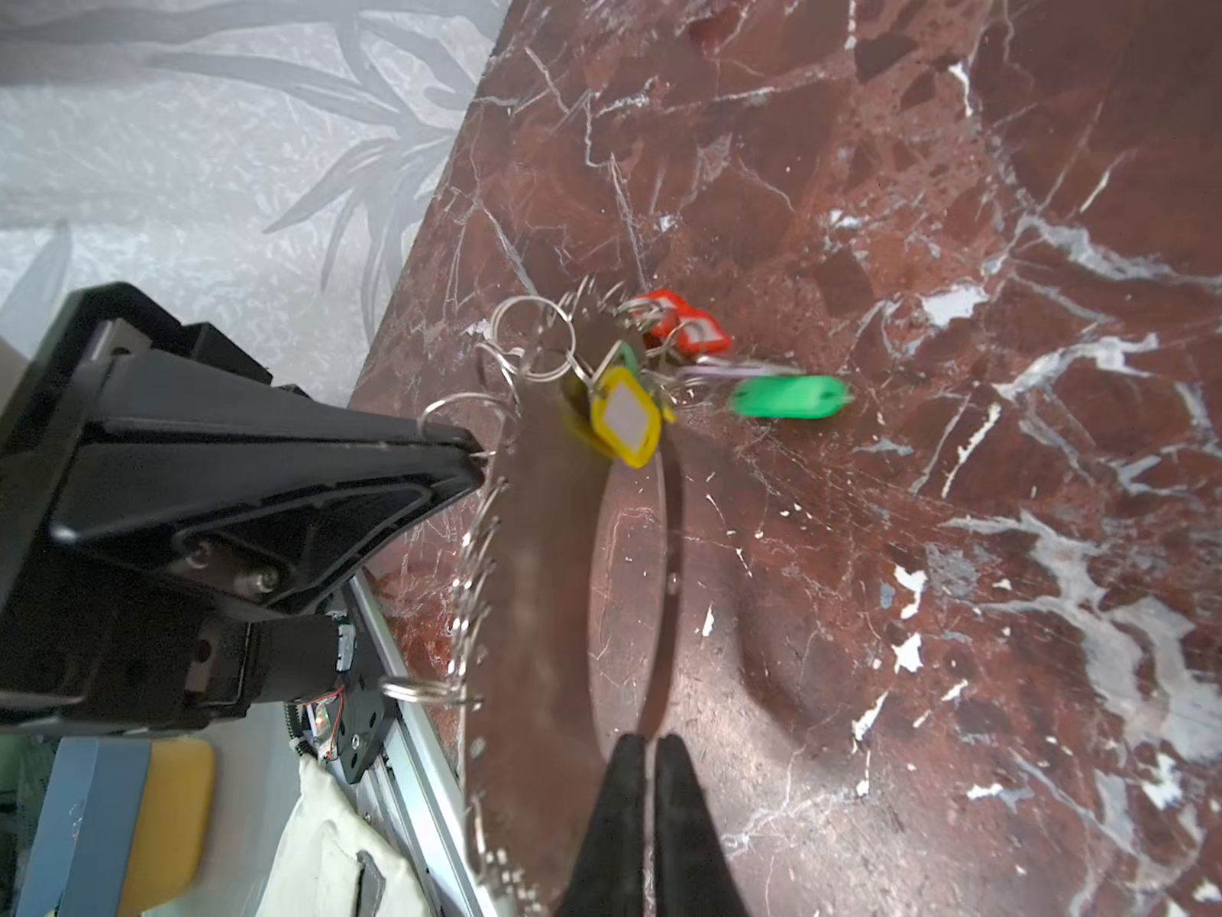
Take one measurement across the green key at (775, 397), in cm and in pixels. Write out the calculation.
Actual span ≈ 5.2 cm
Edge pixels: (732, 397), (849, 397)
Span in pixels = 849 - 732 = 117 px
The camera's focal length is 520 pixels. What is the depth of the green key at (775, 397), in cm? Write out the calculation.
Depth = focal length × actual span / span in pixels = 520 × 5.2 / 117 = 23.1 cm
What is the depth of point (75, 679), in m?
0.10
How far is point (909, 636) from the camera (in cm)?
18.3
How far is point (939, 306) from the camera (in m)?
0.20
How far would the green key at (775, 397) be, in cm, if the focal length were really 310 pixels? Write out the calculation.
Depth = focal length × actual span / span in pixels = 310 × 5.2 / 117 = 13.8 cm
